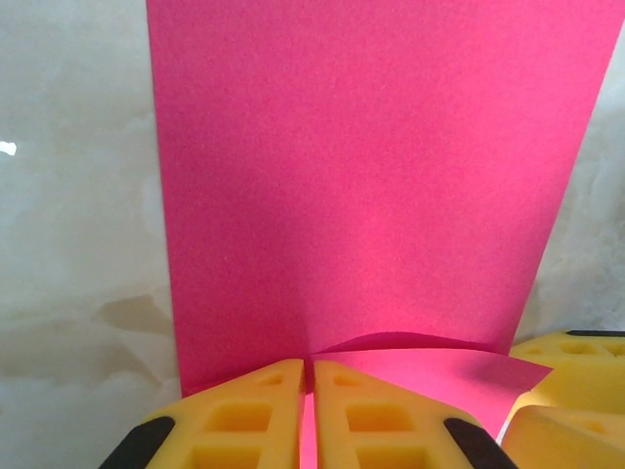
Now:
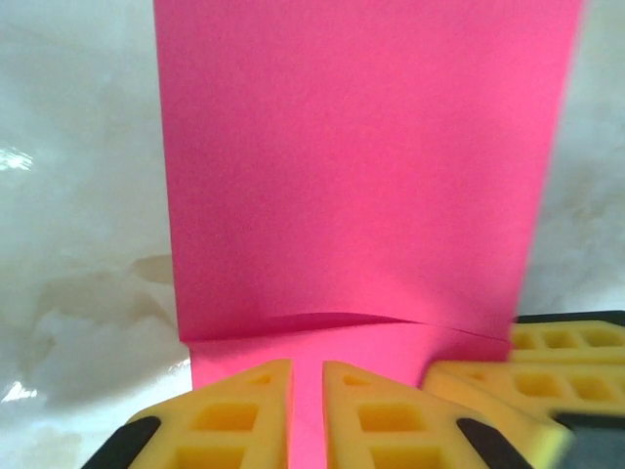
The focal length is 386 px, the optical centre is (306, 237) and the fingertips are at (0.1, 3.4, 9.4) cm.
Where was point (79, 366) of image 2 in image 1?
[35, 437]
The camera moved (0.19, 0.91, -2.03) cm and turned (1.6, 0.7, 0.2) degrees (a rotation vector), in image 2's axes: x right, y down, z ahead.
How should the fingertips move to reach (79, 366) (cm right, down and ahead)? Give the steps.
Same point in image 1: (35, 437)
Lens distortion: small
Corrected for the turn = (35, 437) rotated by (-1.6, -0.7, -0.2) degrees = (24, 454)
Disparity in y = 454 − 366 = 88 px
Pixels from centre = 454 − 237 = 217 px
Depth = (focal length × move down − pixels from centre × move ahead) ÷ disparity = (386 × 0.91 − 217 × (-2.03)) ÷ 88 = (351.26 − (-440.51)) ÷ 88 = 791.77 ÷ 88 = 9.0 cm
Right of the camera = (x − centre x) × depth ÷ focal length = (79 − 306) × 9.0 ÷ 386 = -5.3 cm
Down from the camera = (y − centre y) × depth ÷ focal length = (366 − 237) × 9.0 ÷ 386 = 3.0 cm
From the fingertips = (right, down, depth) − fingertips = (-5.3, 3.0, 9.0) − (0.1, 3.4, 9.4) = (-5.4, -0.4, -0.4) cm
Would the fingertips close on that exact spot? no
